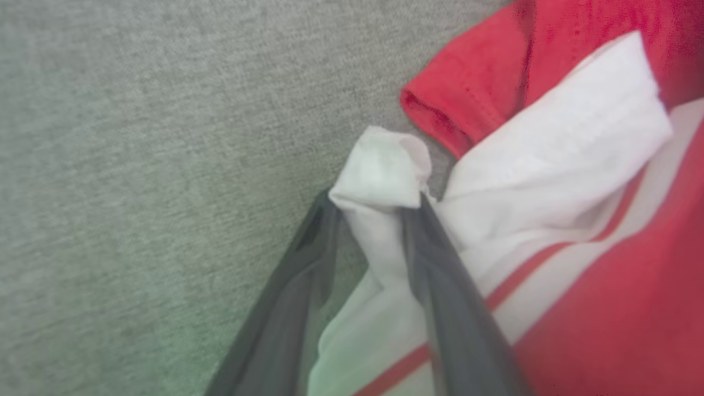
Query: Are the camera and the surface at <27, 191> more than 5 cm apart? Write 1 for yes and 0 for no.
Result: 1
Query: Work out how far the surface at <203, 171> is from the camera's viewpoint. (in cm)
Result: 9.8 cm.
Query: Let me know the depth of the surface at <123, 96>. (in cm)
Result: 9.7 cm.
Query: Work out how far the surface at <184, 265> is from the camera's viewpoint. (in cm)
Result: 9.9 cm.
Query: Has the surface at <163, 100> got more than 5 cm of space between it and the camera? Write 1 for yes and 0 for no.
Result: 1
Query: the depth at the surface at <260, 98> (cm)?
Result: 9.8 cm.
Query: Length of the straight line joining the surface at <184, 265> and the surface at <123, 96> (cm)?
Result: 4.9 cm.
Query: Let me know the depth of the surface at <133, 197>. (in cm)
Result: 9.8 cm.
